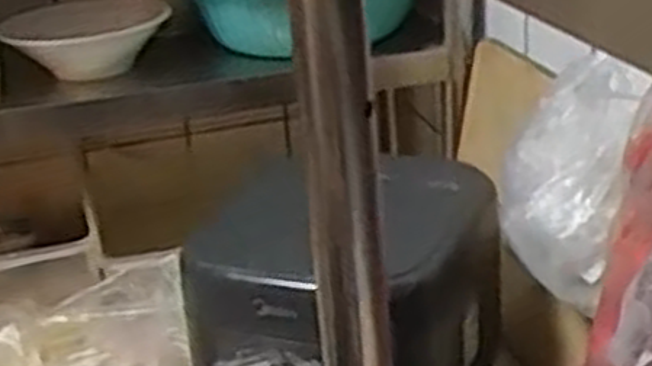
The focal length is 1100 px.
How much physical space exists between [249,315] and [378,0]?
1.676 ft

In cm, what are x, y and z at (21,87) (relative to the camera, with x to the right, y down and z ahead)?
(-34.0, -10.6, 124.8)

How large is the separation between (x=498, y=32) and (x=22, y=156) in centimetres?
67.0

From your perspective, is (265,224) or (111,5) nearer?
(265,224)

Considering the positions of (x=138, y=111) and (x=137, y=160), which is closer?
(x=138, y=111)

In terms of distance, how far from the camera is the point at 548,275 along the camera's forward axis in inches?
36.62

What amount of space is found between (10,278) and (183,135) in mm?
392

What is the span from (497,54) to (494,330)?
34.3 centimetres

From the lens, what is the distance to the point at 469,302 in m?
0.962

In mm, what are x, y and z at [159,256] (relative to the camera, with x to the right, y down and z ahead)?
(-183, 81, 1216)

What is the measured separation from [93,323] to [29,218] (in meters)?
0.491

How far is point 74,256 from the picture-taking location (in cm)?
122.1

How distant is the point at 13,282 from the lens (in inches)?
48.38

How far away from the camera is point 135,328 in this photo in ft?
3.746

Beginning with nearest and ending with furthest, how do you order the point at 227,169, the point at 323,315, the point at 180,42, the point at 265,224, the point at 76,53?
1. the point at 323,315
2. the point at 265,224
3. the point at 76,53
4. the point at 180,42
5. the point at 227,169

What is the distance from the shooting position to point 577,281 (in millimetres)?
921

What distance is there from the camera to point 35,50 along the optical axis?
121.7 centimetres

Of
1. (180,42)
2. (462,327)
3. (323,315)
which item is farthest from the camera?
(180,42)

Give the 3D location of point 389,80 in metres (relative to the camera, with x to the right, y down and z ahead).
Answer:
(0.076, -0.121, 1.311)

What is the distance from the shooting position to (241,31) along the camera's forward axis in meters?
1.301

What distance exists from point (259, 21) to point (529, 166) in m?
0.459

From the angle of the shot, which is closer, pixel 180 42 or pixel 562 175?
pixel 562 175

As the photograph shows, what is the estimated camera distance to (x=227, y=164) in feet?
5.041
